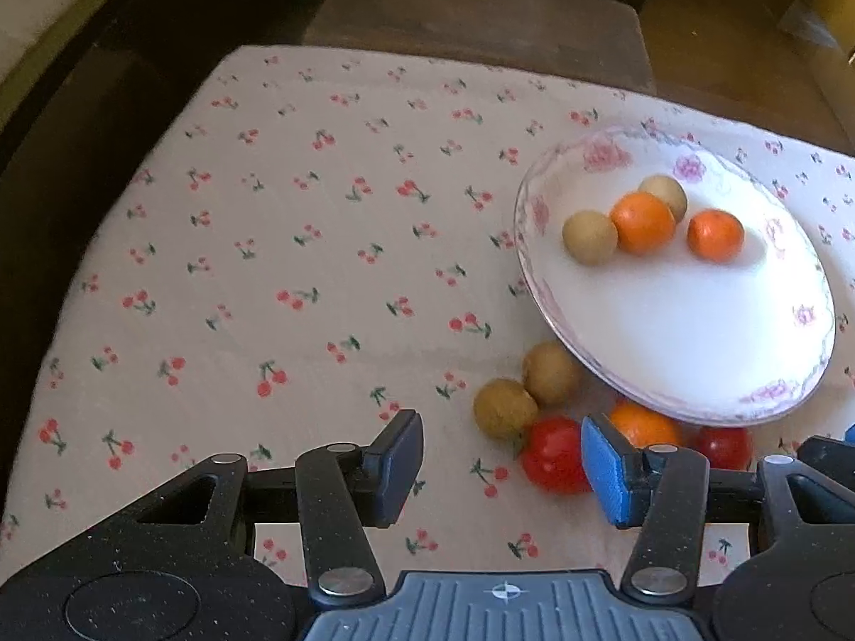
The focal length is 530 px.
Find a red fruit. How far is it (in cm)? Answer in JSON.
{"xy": [552, 458], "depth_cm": 19.5}
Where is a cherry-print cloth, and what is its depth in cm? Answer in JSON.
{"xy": [303, 268], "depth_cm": 24.0}
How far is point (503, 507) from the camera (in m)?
0.204
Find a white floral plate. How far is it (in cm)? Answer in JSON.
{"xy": [702, 342], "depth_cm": 26.0}
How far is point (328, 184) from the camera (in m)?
0.273
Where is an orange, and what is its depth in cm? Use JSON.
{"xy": [643, 220], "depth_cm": 26.1}
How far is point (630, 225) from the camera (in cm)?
26.2
